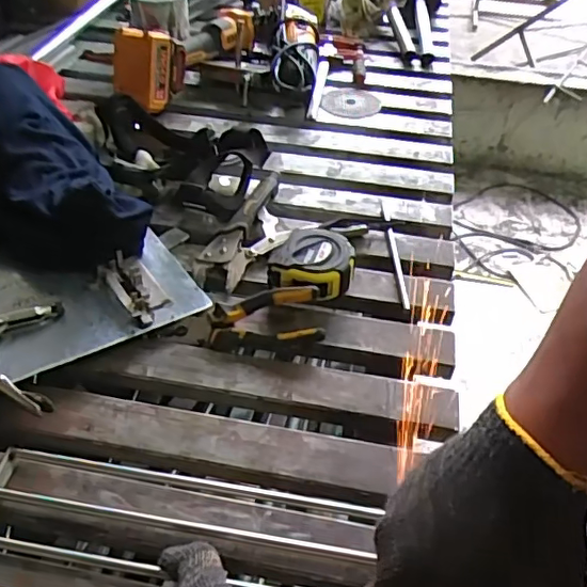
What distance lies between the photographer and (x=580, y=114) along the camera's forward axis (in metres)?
2.165

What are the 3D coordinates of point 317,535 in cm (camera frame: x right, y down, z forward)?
(1.9, 19.3, 47.4)

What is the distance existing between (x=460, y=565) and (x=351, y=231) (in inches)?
18.68

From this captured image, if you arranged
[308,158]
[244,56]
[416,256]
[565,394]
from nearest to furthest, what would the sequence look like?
1. [565,394]
2. [416,256]
3. [308,158]
4. [244,56]

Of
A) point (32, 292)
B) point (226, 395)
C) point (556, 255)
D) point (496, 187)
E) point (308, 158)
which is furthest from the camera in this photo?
point (496, 187)

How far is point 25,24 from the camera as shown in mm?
1092

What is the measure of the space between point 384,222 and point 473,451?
1.499ft

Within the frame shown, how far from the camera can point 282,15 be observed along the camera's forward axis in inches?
41.86

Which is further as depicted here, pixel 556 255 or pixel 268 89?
pixel 556 255

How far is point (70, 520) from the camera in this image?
0.471m

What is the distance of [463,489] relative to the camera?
0.999ft

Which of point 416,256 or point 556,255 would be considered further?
point 556,255

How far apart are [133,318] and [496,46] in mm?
2407

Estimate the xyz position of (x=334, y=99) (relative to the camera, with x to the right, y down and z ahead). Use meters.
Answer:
(0.068, -0.322, 0.988)

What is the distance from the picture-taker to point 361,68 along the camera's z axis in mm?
1059

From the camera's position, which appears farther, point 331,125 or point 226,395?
point 331,125

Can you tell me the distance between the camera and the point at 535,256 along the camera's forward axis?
2039mm

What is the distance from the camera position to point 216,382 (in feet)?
1.886

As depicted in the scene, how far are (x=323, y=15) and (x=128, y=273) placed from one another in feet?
2.677

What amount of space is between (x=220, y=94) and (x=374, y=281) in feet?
1.553

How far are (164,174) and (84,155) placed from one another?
0.331 feet

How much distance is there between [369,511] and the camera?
469mm

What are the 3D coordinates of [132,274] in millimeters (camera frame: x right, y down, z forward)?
(-170, -20, 631)
